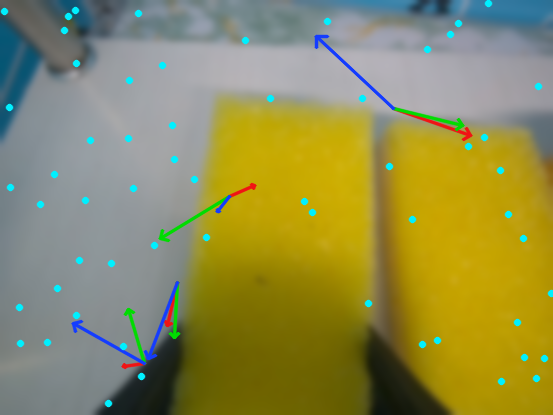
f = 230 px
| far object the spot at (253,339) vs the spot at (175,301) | the spot at (175,301) |
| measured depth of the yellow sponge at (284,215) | 8.8 cm |
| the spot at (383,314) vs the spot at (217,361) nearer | the spot at (217,361) |
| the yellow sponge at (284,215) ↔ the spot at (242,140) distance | 3.4 cm |
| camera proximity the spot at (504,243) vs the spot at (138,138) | the spot at (504,243) |
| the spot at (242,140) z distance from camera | 9.3 cm |
